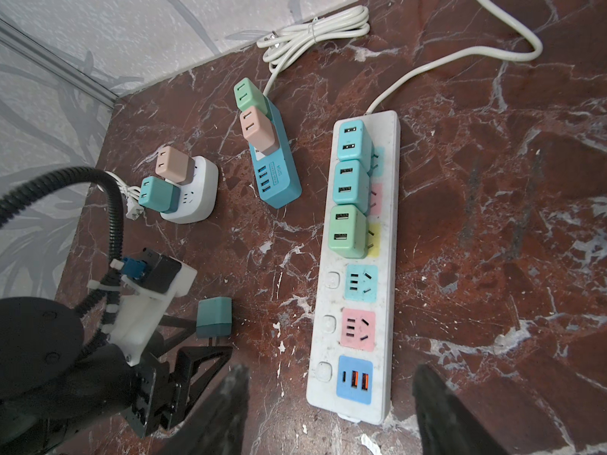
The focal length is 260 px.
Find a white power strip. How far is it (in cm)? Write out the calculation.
Position in the image: (338, 311)
Edges: (319, 264), (394, 268)
Apparent size = sqrt((394 - 319)^2 + (268 - 264)^2) = 75 px
True size: about 8.0 cm
Distance from the camera = focal length * true size / apparent size = 260 * 8.0 / 75 = 27.7 cm
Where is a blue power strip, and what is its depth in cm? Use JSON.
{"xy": [274, 169], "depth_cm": 34.7}
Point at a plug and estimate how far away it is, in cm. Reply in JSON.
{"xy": [348, 220], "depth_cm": 23.4}
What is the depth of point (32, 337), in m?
0.153
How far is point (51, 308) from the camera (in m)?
0.170
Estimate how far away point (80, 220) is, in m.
0.598
